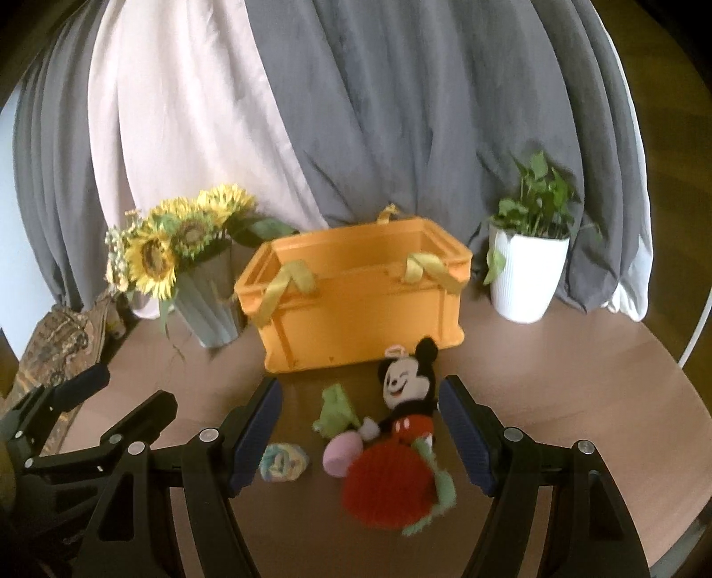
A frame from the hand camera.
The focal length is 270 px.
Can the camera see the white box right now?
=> no
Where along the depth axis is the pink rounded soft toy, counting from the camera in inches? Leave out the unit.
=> 8.9
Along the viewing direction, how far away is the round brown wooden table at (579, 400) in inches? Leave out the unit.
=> 10.0
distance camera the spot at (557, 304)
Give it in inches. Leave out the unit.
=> 16.9
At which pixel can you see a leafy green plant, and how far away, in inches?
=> (539, 202), 12.6 inches
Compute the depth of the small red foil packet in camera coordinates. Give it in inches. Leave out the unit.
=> no small red foil packet in this image
